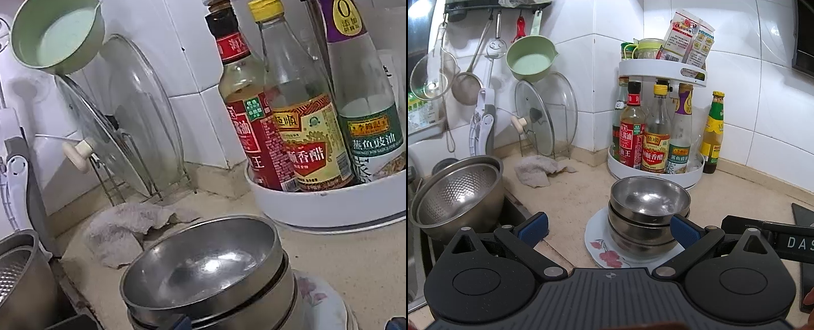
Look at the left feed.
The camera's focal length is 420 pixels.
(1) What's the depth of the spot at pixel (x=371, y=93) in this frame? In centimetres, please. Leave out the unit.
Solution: 38.9
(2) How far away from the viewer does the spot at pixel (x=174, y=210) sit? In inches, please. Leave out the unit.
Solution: 24.8
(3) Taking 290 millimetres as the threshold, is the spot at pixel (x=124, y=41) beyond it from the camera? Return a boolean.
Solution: True
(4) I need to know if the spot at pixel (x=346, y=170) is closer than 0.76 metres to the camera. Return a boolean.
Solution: True
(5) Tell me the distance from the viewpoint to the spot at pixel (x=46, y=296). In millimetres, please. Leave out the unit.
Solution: 491
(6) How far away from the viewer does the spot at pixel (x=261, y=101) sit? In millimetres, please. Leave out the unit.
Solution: 443
